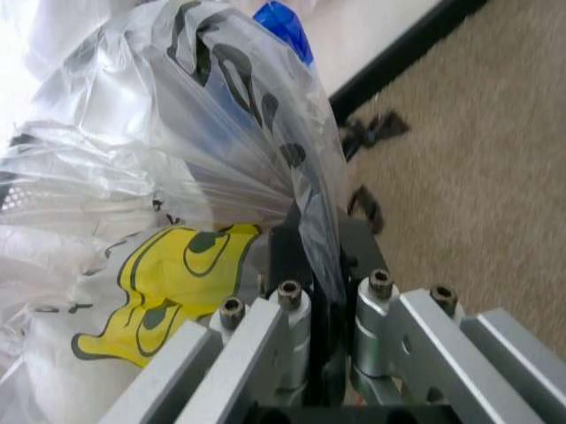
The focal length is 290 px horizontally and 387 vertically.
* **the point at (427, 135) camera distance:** 42.0 centimetres
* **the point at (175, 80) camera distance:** 14.2 centimetres
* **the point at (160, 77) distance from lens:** 14.5 centimetres
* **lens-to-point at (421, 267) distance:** 37.6 centimetres
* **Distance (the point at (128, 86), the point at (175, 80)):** 3.3 centimetres
